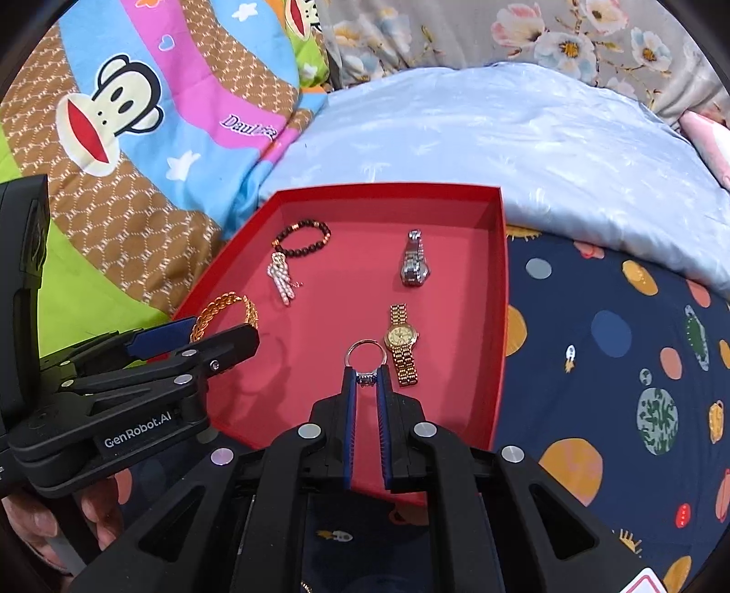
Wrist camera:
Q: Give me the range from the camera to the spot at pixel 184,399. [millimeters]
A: 82
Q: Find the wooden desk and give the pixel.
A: wooden desk not found
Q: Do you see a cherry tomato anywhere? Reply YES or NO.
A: NO
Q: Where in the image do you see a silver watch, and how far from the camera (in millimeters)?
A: 414,267, 223 mm
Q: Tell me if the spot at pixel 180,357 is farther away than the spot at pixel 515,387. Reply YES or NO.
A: NO
